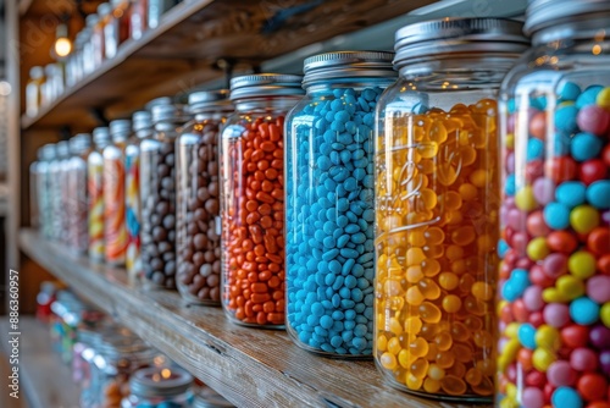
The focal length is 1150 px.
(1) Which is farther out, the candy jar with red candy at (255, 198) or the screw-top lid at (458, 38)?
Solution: The candy jar with red candy.
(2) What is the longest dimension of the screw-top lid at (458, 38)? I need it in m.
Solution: 0.084 m.
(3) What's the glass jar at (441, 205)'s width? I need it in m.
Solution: 0.078 m.
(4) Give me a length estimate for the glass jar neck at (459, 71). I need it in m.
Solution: 0.074 m.
